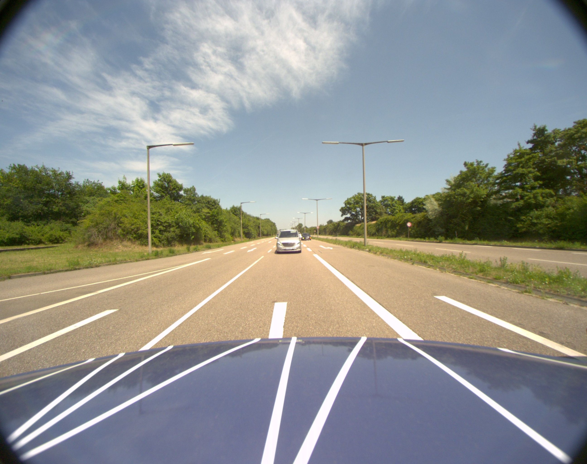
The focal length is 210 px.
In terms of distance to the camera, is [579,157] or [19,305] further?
[579,157]

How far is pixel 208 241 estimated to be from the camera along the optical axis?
3239cm

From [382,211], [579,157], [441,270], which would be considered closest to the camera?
[441,270]

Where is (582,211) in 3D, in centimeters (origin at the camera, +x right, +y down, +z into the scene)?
(2088, -164, 1497)

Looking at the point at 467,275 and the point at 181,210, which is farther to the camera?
the point at 181,210

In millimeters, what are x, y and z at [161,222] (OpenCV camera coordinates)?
(-14655, -1303, 22717)

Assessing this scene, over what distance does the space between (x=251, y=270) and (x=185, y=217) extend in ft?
65.7

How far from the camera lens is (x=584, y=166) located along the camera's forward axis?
1614 centimetres

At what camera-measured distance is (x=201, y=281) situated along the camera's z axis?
769 cm

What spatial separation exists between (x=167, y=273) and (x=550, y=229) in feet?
90.1

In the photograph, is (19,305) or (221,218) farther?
(221,218)

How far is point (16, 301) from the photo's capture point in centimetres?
588

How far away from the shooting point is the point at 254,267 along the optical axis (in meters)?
10.3

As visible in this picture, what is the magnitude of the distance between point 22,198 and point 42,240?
1023 cm

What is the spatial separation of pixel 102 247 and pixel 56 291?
1612 cm

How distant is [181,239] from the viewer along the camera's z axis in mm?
25737

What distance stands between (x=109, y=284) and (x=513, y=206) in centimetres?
2926

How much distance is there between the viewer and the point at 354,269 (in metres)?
9.17

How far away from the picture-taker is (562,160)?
17.3 meters

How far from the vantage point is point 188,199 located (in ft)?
95.6

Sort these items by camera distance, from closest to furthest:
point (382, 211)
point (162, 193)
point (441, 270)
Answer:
point (441, 270)
point (162, 193)
point (382, 211)

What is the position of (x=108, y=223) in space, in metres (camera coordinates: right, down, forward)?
(-18.02, -1.09, 19.94)

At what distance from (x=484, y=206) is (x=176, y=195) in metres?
37.8
